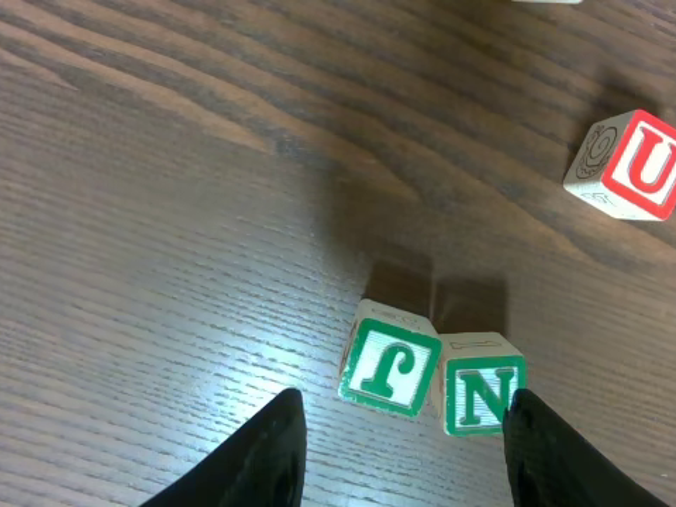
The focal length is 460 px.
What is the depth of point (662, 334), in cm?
20.1
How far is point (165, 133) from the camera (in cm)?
17.1
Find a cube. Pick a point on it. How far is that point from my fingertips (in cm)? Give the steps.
Where the fingertips would meet: at (396, 416), depth ≈ 9.5 cm
Cube: at (390, 357), depth ≈ 15.7 cm
Forward = object depth - fingertip depth = 15.7 - 9.5 = 6.2 cm
Right of the fingertips ≈ -0.3 cm
Down from the fingertips ≈ 0.1 cm
Distance = √(forward² + right² + down²) = √(6.2² + (-0.3)² + 0.1²) = 6.2 cm
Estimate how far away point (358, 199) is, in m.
0.18
